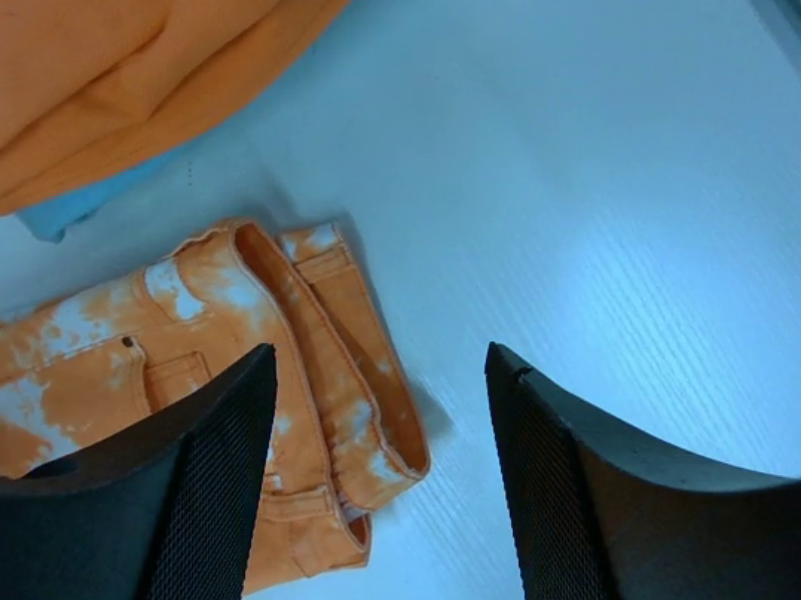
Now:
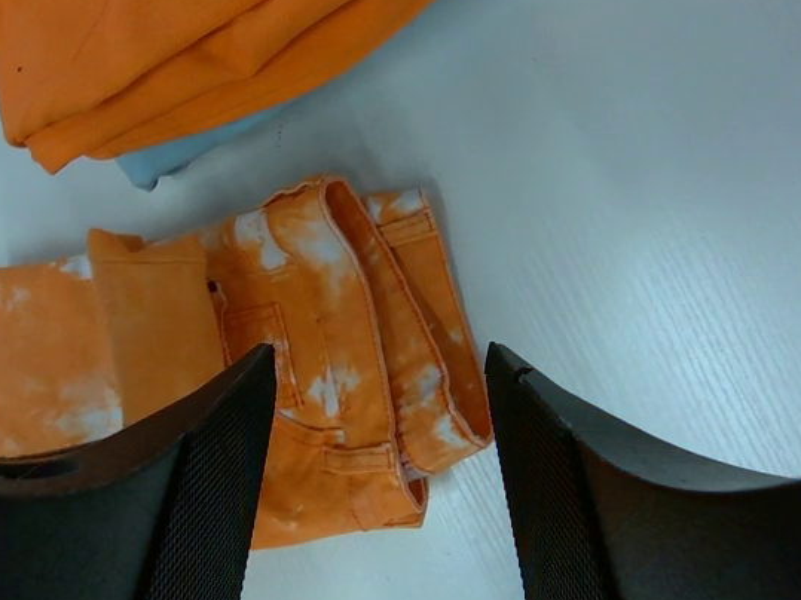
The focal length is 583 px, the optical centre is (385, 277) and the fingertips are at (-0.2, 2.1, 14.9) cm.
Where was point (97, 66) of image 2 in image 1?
out of view
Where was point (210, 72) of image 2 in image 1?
[101, 118]
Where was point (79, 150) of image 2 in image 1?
out of view
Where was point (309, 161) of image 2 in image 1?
[216, 204]
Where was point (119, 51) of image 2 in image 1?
out of view
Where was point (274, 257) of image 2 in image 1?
[189, 307]
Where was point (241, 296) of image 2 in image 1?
[160, 349]
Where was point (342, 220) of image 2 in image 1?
[256, 263]
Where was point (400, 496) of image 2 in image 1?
[341, 538]
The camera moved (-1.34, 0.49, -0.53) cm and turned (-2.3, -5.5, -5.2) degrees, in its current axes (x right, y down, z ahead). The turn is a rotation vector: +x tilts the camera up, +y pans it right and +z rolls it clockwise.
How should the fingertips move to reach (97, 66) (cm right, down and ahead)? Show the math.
In image 1: out of view, so can't triangulate
Estimated depth ≈ 27.7 cm
Right of the camera ≈ -13.8 cm
Down from the camera ≈ -10.2 cm
From the fingertips = (right, down, depth) − fingertips = (-13.8, -10.2, 27.7) − (-0.2, 2.1, 14.9) = (-13.6, -12.3, 12.8) cm
Between the fingers? no
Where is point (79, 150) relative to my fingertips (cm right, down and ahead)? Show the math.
In image 1: out of view, so can't triangulate
Estimated depth ≈ 31.3 cm
Right of the camera ≈ -16.6 cm
Down from the camera ≈ -6.9 cm
From the fingertips = (right, down, depth) − fingertips = (-16.6, -6.9, 31.3) − (-0.2, 2.1, 14.9) = (-16.4, -9.0, 16.4) cm
Between the fingers? no
